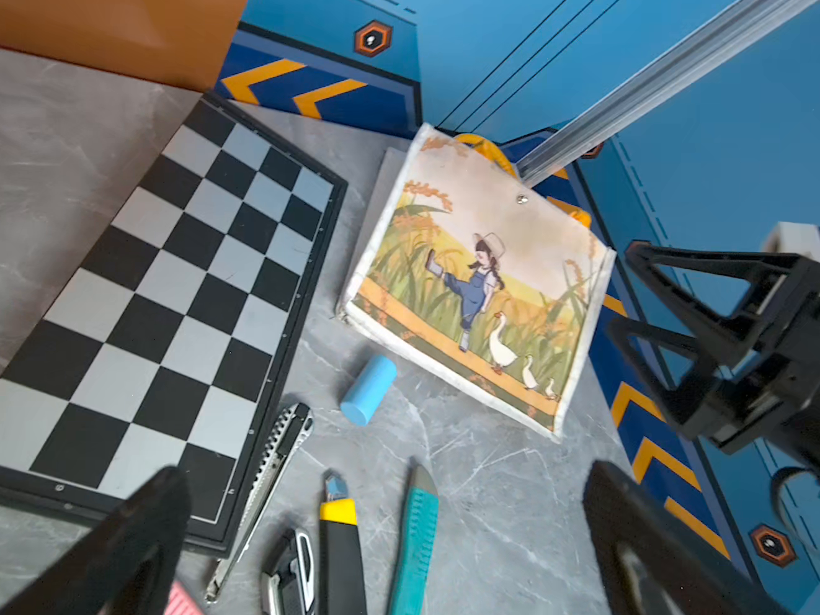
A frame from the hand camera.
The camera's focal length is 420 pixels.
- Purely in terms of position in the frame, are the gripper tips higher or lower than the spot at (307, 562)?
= higher
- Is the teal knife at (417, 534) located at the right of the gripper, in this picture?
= yes
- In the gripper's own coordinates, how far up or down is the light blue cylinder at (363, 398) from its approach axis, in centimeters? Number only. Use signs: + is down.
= 19.3
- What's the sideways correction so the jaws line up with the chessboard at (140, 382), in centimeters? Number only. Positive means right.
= -16.1
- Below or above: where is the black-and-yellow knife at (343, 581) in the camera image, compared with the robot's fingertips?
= below
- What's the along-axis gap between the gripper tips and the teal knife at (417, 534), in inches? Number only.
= 6.2
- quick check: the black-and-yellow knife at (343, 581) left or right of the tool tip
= left
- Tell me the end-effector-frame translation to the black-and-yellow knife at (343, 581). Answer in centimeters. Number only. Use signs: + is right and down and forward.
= (-3.7, 25.9, 11.1)
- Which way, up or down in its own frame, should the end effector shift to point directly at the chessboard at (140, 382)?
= down
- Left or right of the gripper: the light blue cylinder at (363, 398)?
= left
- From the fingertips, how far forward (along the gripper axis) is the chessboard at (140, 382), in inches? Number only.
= 5.5
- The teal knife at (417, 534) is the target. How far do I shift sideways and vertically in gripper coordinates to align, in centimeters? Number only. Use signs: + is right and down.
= (2.2, 28.4)
